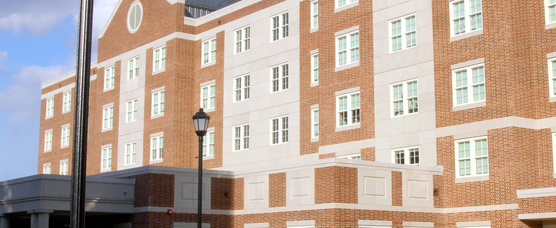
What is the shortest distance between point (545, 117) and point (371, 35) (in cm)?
885

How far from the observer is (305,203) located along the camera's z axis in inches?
1191

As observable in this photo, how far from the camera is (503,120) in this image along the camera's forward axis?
29.5m

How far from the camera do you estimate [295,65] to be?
133ft

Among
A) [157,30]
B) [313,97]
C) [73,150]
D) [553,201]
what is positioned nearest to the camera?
[73,150]

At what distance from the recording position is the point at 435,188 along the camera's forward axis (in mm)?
31663

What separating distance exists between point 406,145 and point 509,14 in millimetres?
6971

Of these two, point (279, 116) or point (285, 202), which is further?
point (279, 116)

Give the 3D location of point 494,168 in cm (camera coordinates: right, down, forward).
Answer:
(813, 204, 2974)

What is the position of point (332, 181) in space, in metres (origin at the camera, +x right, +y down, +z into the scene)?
(1.98, 2.47, 28.99)

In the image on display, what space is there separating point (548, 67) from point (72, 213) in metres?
24.6

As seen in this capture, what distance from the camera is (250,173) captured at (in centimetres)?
3416

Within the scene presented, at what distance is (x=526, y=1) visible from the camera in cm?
3092

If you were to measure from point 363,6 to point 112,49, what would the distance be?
2390cm

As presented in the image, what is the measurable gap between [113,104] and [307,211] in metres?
27.0

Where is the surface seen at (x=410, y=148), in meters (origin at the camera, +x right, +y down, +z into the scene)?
(5.54, 1.43, 33.27)

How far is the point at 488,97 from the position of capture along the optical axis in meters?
30.3

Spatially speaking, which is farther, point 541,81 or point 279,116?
point 279,116

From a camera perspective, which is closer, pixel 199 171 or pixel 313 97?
pixel 199 171

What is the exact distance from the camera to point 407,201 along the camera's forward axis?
31.0 m

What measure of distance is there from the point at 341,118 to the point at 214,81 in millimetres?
11935

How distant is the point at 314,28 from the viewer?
39603 millimetres

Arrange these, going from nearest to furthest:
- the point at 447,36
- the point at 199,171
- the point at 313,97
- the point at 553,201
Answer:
the point at 199,171, the point at 553,201, the point at 447,36, the point at 313,97
